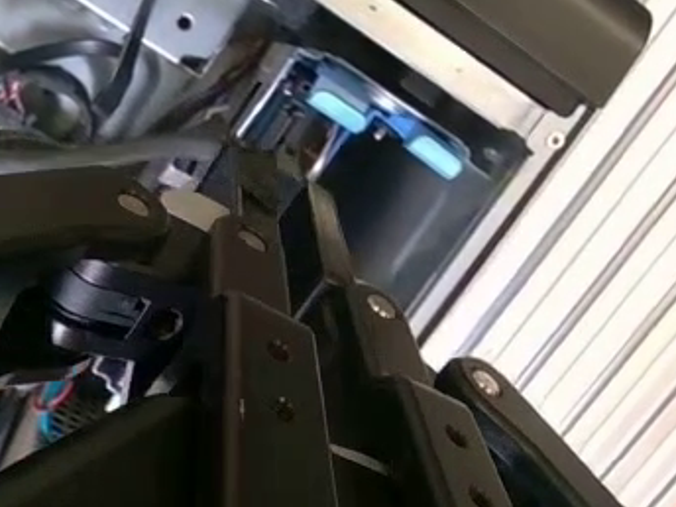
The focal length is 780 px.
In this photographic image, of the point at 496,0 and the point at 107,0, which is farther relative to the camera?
the point at 107,0

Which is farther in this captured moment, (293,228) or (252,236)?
(293,228)

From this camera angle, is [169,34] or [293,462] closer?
[293,462]

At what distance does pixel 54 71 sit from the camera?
12.40 inches

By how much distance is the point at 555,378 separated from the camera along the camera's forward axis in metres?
0.440

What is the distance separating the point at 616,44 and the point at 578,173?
0.202m

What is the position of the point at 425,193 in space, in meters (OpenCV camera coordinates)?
(0.029, -0.021, 0.270)

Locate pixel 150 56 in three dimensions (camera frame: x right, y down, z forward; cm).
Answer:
(-8.3, -8.7, 33.5)

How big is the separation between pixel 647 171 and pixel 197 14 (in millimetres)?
261

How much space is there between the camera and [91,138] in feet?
1.104

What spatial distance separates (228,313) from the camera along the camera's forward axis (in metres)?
0.094

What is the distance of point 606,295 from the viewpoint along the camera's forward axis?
1.411 feet

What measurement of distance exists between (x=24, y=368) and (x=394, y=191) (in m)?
0.206

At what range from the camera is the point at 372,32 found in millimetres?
196

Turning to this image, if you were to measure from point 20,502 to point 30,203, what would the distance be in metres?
0.042

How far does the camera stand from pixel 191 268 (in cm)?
11.2

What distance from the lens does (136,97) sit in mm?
339
